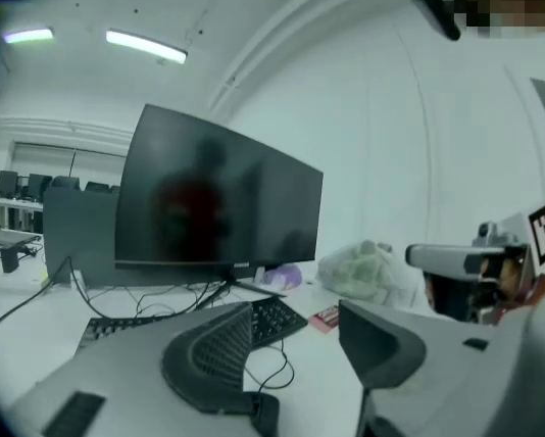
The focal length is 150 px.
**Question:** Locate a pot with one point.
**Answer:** Not in view

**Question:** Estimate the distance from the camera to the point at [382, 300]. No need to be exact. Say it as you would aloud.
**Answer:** Thirty-eight centimetres

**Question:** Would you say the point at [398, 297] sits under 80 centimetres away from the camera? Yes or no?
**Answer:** Yes

